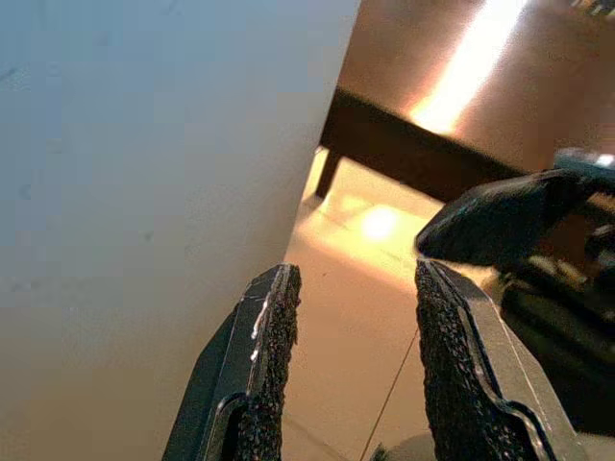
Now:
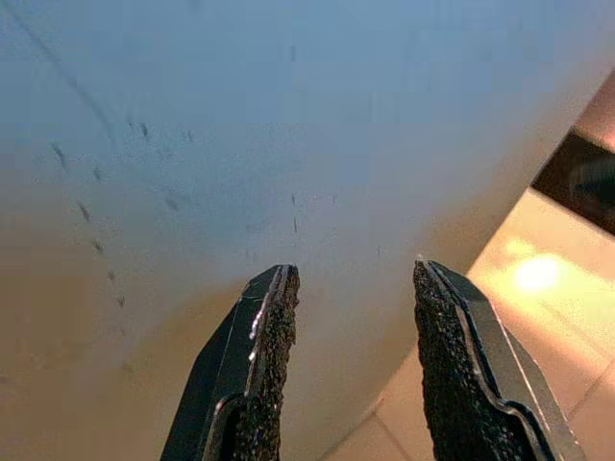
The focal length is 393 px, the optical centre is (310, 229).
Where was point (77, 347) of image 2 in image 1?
out of view
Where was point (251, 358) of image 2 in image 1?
on the gripper
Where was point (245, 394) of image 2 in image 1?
on the gripper
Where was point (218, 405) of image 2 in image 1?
on the gripper
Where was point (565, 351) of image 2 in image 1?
[402, 286]
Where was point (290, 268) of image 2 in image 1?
on the gripper
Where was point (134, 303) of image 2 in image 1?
out of view
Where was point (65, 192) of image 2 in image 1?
out of view
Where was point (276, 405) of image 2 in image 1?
on the gripper
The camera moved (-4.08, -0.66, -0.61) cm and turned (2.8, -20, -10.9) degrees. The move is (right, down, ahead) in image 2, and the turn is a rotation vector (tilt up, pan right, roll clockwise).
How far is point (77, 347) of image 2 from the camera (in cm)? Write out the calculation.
Same point in image 1: out of view, so can't triangulate
Depth by eye ≈ 9.5 cm
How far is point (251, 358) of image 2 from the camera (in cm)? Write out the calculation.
Same point in image 1: it moves with the camera, so can't triangulate
Depth by eye ≈ 7.5 cm
